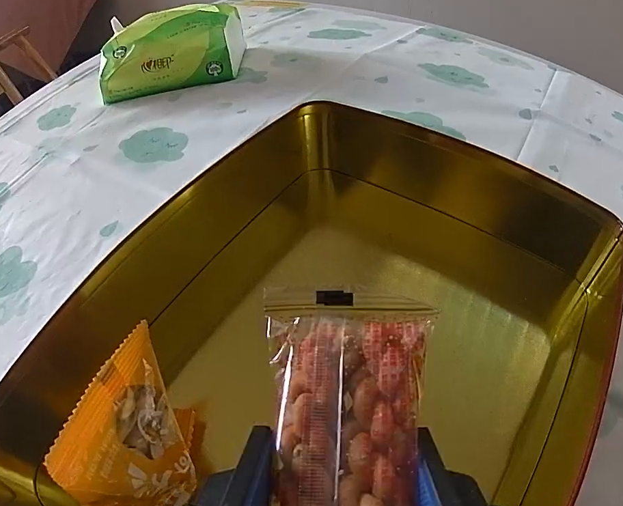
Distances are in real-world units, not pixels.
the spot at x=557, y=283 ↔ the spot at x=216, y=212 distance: 17.4 centimeters
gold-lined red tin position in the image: x=586, y=263
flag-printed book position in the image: Not in the image
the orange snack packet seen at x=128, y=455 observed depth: 10.7 centimeters
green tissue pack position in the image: x=173, y=52
